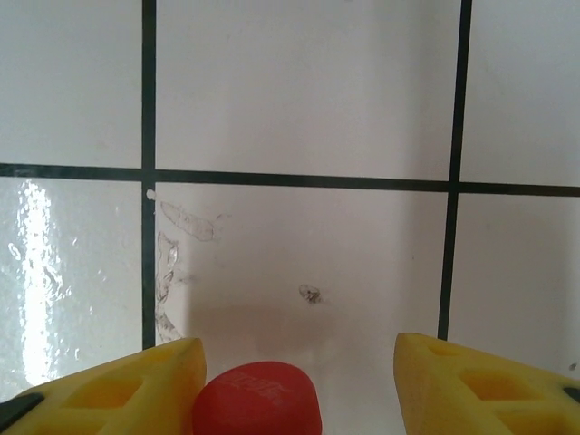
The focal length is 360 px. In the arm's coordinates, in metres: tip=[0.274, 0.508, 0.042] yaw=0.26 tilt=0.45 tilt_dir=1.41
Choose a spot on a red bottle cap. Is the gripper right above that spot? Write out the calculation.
Red bottle cap: pixel (256, 399)
Going straight down, the gripper lands at: (297, 353)
Offset right in the picture ≈ -0.012 m
Offset up in the picture ≈ -0.003 m
Picture right, in the arm's axes = (cos(yaw), sin(yaw)) = (cos(0.26), sin(0.26)) = (0.966, 0.257)
Picture up, in the arm's axes = (-sin(yaw), cos(yaw)) = (-0.257, 0.966)
Move = offset right × picture right + offset up × picture up = -0.012 × (0.966, 0.257) + (-0.003) × (-0.257, 0.966) = (-0.011, -0.006) m
New position = tip + move = (0.274, 0.508) + (-0.011, -0.006) = (0.263, 0.502) m
Length of the move = √((-0.011)² + (-0.006)²) = 0.013 m
Lined up (within 0.02 m)? 0.013 < 0.02, so yes
